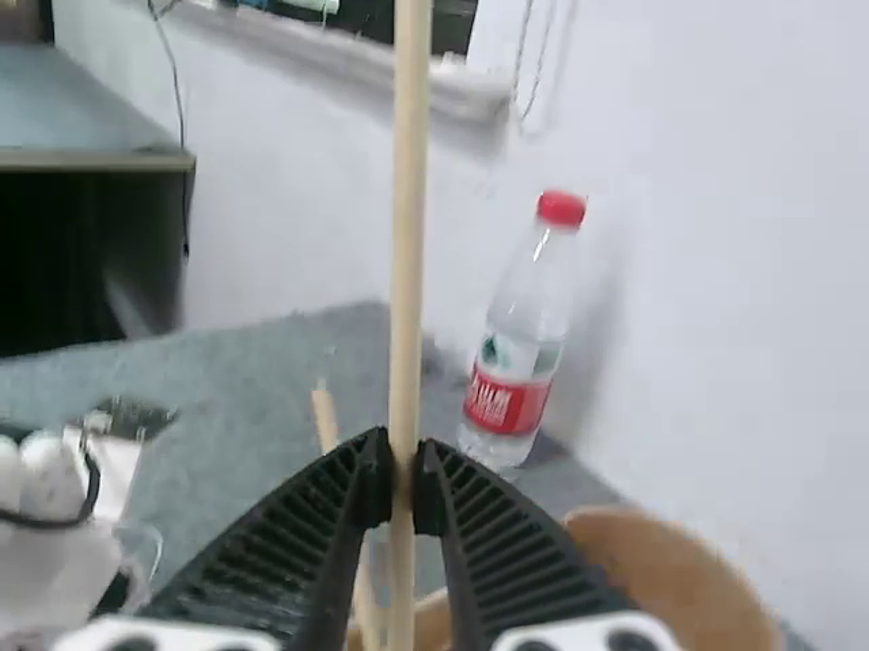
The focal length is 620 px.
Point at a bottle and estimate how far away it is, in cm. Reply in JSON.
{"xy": [519, 341], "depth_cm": 41.9}
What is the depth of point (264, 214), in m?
0.825
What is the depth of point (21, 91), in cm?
113.8
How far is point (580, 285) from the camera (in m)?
0.471
